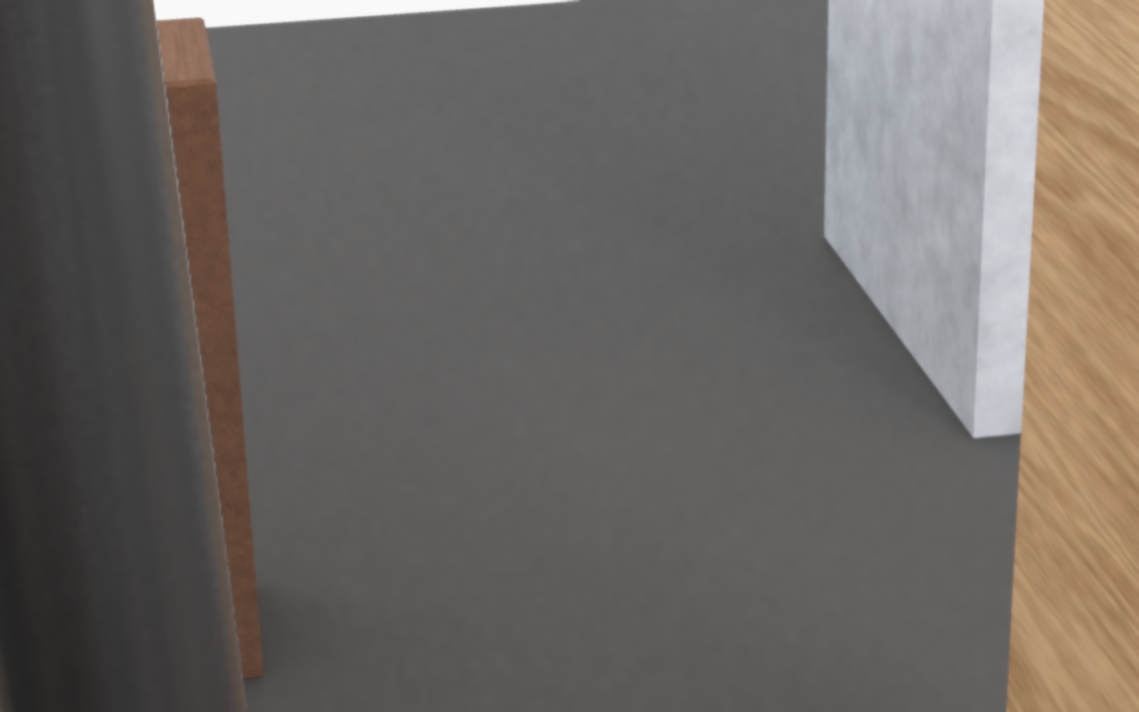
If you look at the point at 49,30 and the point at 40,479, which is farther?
the point at 40,479

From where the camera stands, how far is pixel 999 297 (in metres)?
2.961

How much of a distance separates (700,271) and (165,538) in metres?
3.037

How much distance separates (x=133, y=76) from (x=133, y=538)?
0.283 feet

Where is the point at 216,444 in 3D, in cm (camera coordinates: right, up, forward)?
(-33.0, -8.3, 246.9)

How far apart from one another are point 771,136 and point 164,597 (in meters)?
3.552

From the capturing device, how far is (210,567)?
0.505 meters

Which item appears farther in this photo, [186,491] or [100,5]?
[186,491]

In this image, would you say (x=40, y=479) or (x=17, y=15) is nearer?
(x=17, y=15)

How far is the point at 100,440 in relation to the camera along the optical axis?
0.480 m

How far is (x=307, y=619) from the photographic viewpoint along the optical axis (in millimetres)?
2684

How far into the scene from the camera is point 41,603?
0.491 metres

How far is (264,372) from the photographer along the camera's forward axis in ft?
10.656

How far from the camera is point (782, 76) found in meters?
4.275

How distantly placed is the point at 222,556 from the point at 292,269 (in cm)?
306.7

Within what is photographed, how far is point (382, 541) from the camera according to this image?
9.303ft

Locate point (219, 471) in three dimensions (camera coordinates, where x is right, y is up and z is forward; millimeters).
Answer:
(-329, -108, 2480)

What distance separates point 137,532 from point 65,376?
1.35 inches

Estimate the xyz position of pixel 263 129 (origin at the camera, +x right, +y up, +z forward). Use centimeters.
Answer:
(-47.3, 35.1, 408.8)

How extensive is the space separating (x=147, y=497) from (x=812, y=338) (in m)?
2.845

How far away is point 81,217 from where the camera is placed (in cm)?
46.5
